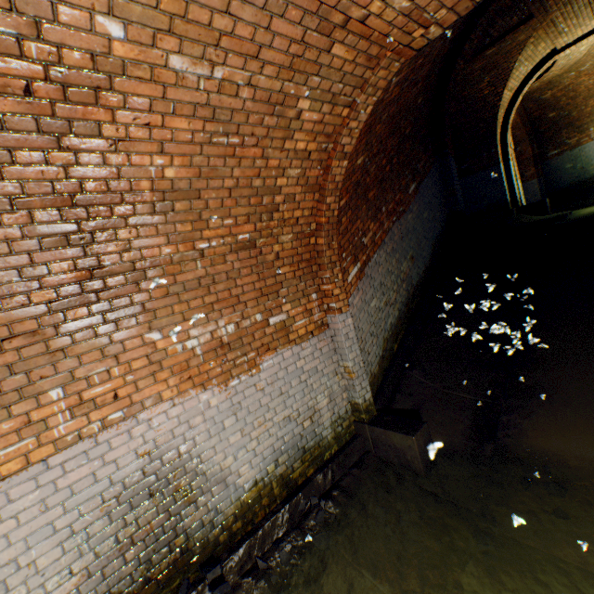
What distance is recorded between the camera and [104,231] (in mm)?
2270

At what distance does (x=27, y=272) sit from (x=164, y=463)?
1917 millimetres

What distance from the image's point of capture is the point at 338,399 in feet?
13.6

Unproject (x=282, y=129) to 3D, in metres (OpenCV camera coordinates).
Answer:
(-0.13, -1.56, 2.77)

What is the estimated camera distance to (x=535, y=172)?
12969 mm

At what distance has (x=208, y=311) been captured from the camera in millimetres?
3037

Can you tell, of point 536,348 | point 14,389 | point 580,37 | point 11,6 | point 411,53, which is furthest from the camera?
point 580,37

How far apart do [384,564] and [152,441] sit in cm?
255

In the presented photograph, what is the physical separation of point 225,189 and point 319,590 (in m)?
3.87

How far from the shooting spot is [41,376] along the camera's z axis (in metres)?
2.20

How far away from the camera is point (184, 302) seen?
9.40ft

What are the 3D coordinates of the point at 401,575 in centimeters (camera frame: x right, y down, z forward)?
(99, 263, 280)

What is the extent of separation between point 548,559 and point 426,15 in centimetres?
474

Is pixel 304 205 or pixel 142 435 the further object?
pixel 304 205

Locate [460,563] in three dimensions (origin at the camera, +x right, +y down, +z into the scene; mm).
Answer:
(1588, 2587, 2879)

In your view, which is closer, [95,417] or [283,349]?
[95,417]

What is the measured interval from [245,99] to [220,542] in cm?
403

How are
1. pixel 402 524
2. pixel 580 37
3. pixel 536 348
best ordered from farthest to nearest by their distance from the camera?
pixel 580 37, pixel 536 348, pixel 402 524

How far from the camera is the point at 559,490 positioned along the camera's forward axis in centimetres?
301

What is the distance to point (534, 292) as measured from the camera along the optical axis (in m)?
5.11

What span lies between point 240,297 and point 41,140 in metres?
1.99

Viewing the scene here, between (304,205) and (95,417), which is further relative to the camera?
(304,205)

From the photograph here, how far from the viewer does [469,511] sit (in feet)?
10.7
